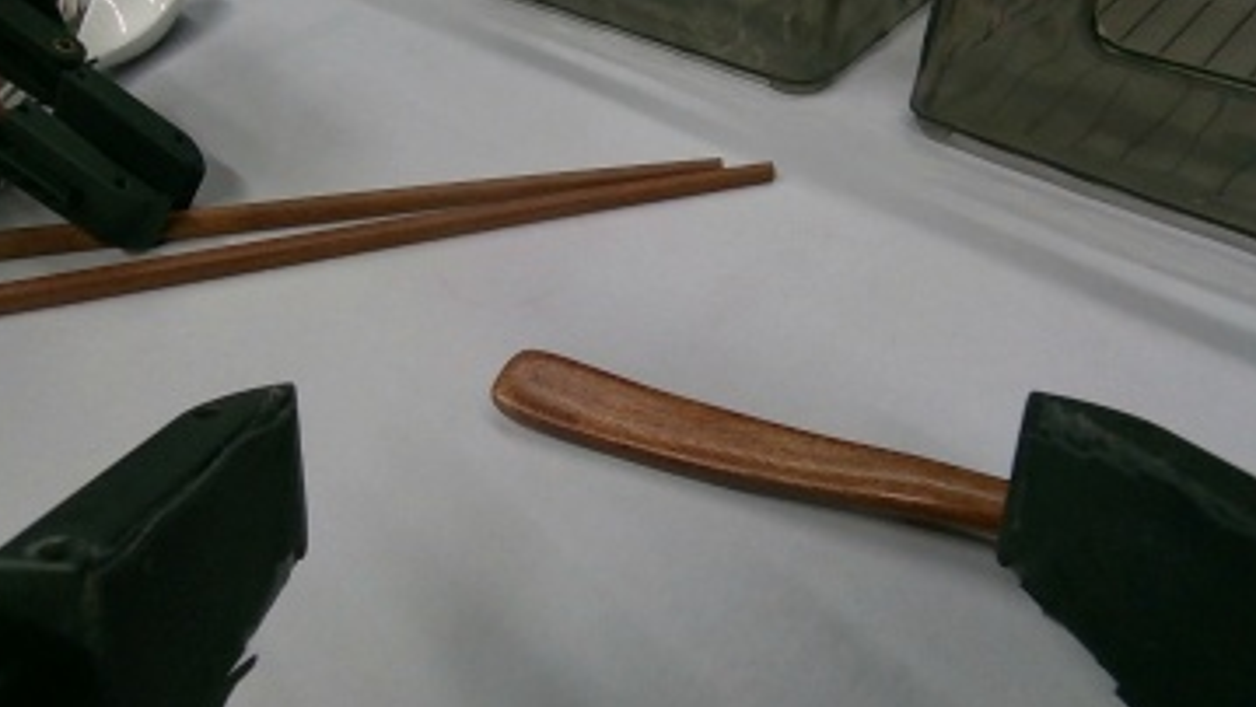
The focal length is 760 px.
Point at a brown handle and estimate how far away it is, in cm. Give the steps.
Position in the image: (739, 453)
Edge pixels: (738, 485), (756, 421)
Size in the image = √((756 − 738)² + (485 − 421)²) = 66 px
True size ≈ 1.2 cm
Distance from the camera = focal length × true size / size in the image = 760 × 1.2 / 66 = 13.8 cm
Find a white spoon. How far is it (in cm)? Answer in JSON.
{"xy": [134, 12], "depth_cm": 29.8}
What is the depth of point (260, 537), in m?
0.072
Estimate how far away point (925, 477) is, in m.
0.127
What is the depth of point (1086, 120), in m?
0.165
